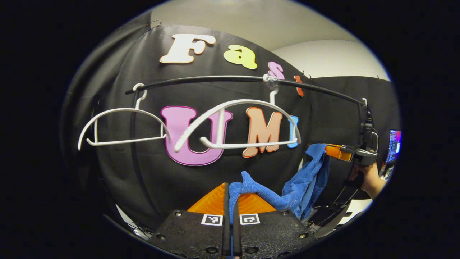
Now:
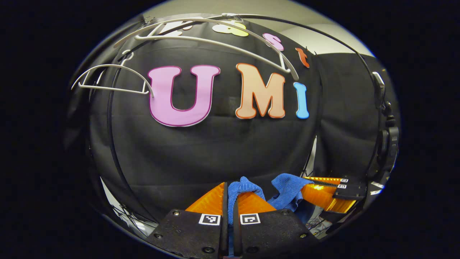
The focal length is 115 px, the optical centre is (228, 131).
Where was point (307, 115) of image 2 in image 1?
[296, 144]
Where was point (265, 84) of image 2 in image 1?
[266, 124]
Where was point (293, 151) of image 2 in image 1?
[282, 175]
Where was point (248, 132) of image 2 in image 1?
[251, 165]
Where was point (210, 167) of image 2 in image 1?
hidden
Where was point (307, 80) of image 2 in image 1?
[300, 109]
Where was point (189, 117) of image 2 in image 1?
[204, 158]
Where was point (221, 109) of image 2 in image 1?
[231, 150]
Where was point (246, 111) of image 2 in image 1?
[250, 152]
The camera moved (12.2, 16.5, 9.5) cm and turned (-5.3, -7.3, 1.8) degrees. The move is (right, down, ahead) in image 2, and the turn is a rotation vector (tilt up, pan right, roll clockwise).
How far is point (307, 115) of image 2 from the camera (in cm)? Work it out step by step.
In image 1: (296, 144)
Lens distortion: too large to triangulate
Depth ~ 68.5 cm
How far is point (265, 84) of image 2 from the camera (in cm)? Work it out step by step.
In image 1: (266, 124)
Lens distortion: too large to triangulate
Depth ~ 53.6 cm
